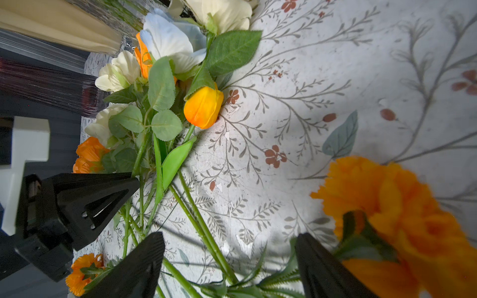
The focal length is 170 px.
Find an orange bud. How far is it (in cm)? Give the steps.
Pixel: (202, 106)
Edge pixels: (190, 122), (220, 91)
Size in pixels = sqrt((220 - 190)**2 + (122 - 91)**2) = 43 px
Real size ~ 4.4 cm
Depth = focal length * real size / size in pixels = 170 * 4.4 / 43 = 17.4 cm
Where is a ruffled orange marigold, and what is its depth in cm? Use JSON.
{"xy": [75, 282], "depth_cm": 32.2}
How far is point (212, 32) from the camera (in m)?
0.167
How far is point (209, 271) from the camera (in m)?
0.184
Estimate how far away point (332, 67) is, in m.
0.125
